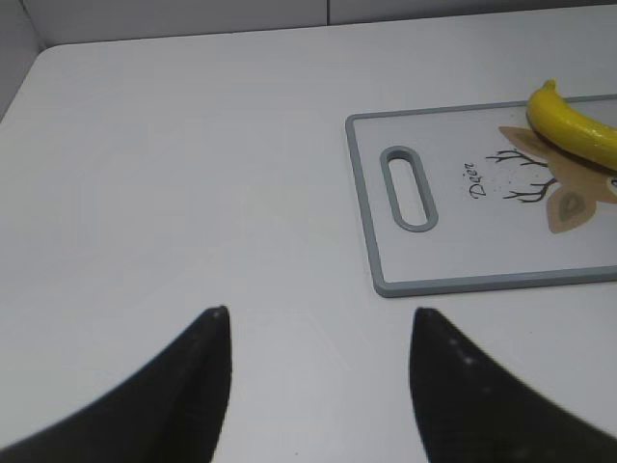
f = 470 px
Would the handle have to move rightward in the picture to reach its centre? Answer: No.
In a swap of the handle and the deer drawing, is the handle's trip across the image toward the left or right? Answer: Right.
